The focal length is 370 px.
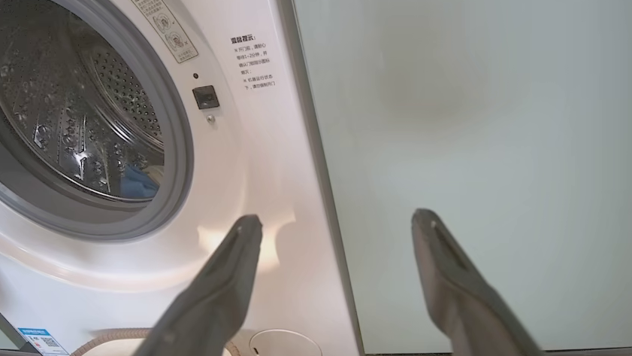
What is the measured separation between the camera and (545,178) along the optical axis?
346 mm

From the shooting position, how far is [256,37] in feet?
1.027

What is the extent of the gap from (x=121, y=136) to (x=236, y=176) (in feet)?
1.067

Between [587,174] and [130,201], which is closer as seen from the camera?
[587,174]

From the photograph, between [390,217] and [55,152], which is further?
[55,152]

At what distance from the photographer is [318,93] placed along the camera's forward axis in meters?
0.333

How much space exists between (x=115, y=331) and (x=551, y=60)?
68.0 centimetres

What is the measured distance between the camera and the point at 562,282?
1.349 ft

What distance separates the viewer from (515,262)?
0.405m

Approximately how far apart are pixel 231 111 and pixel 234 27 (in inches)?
3.42

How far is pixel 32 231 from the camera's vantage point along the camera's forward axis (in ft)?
1.713

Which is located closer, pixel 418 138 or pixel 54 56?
pixel 418 138

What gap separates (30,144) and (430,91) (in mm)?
555

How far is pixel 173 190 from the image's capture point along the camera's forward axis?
0.441 meters

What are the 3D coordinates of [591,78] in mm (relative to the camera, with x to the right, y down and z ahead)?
(232, -84, 292)

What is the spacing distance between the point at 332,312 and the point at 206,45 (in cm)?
35.6

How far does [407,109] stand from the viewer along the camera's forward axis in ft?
1.080

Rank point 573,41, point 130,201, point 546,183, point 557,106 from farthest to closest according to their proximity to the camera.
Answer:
point 130,201
point 546,183
point 557,106
point 573,41

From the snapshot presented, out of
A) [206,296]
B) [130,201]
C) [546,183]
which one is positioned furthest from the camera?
[130,201]

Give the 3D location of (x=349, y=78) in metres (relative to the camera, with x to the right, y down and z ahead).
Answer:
(0.030, -0.087, 0.322)

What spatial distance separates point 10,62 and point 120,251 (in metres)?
0.366

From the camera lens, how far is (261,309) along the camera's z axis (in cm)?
50.6

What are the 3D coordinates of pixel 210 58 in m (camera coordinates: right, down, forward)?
(-0.098, -0.111, 0.346)
